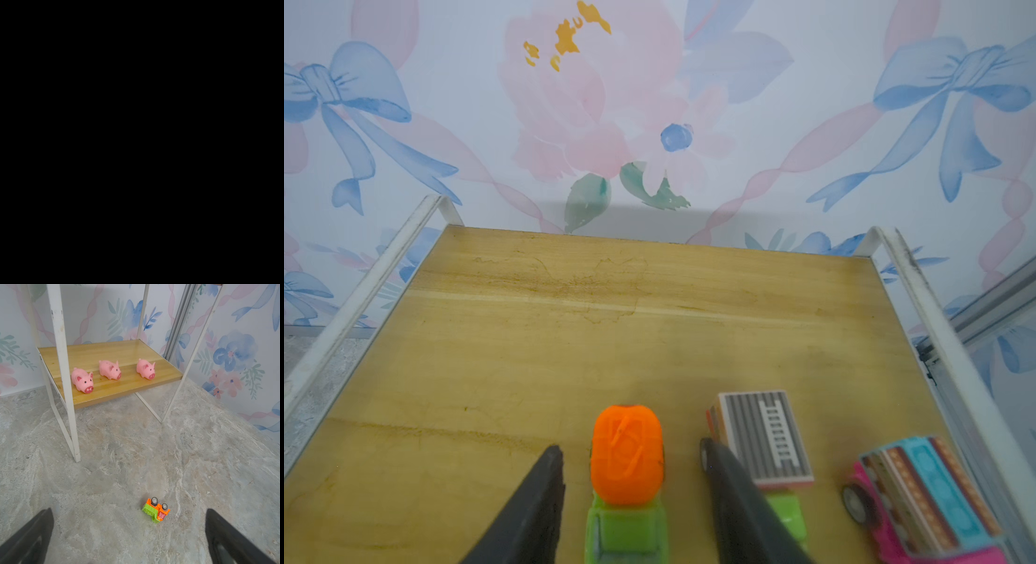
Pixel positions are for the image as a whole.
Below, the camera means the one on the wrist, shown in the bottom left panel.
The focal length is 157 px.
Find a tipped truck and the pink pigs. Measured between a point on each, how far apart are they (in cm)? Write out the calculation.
Tipped truck: pixel (156, 509), depth ≈ 31.1 cm
Pink pigs: pixel (109, 369), depth ≈ 30.5 cm
Difference across the image ≈ 27.4 cm
Depth difference = 31.1 - 30.5 = 0.6 cm
Straight-line distance = √(difference across the image² + depth difference²) = √(27.4² + 0.6²) = 27.4 cm
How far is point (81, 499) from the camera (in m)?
0.33
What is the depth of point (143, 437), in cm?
45.6
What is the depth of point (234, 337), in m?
0.60
